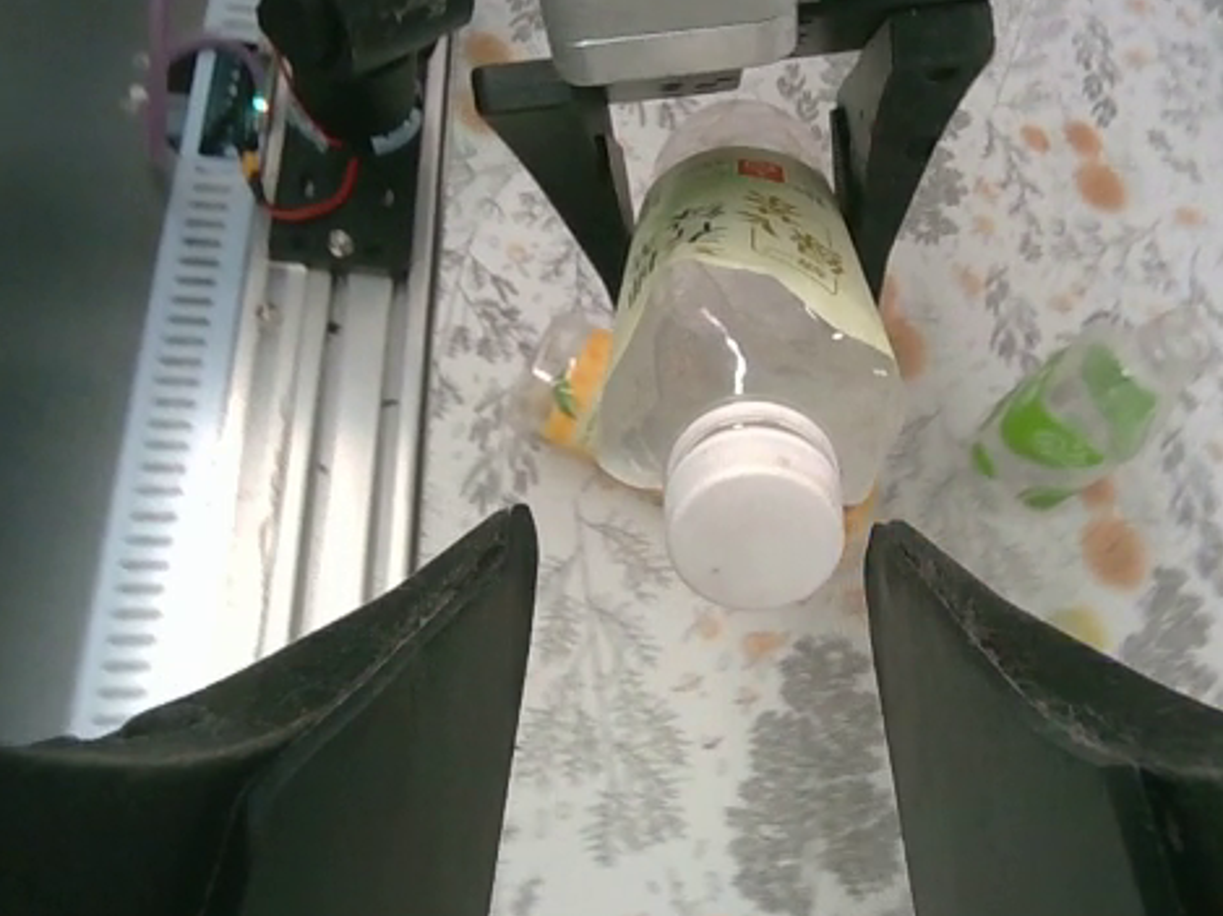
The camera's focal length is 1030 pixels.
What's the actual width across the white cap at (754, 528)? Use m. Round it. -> 0.03
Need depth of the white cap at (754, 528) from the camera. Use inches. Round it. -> 7
